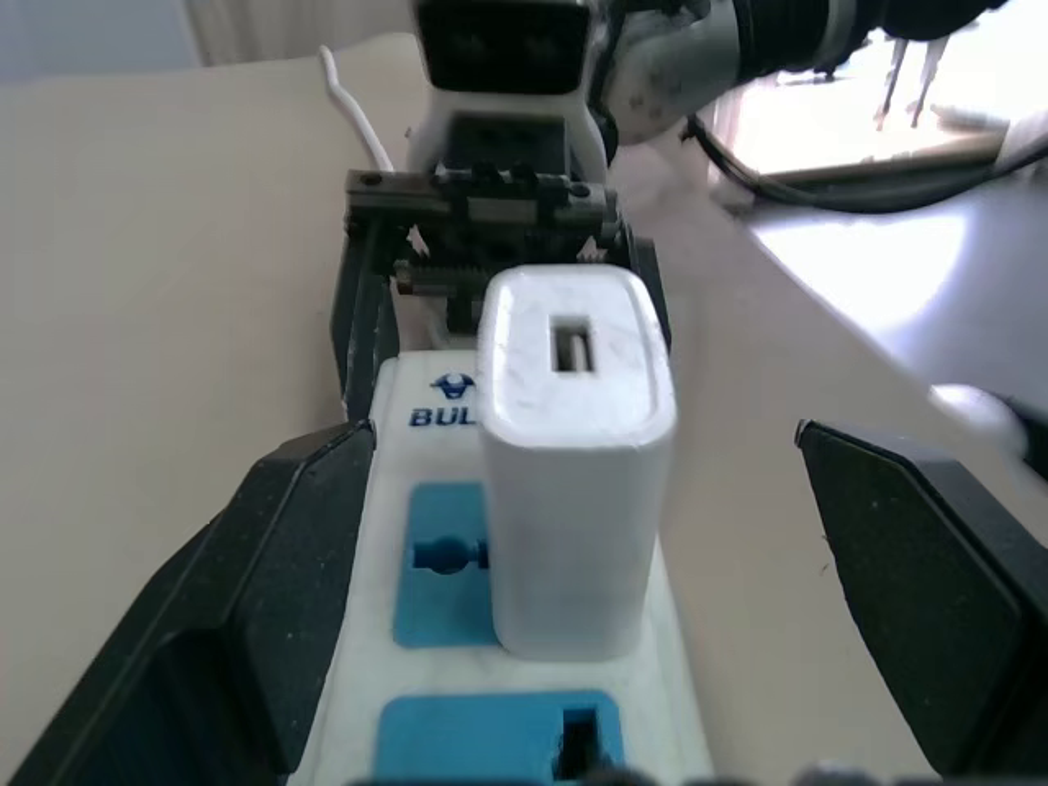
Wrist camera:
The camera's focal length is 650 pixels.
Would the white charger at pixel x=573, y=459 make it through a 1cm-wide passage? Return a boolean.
False

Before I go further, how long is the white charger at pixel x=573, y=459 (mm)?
66mm

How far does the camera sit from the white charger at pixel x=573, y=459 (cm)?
8.3cm

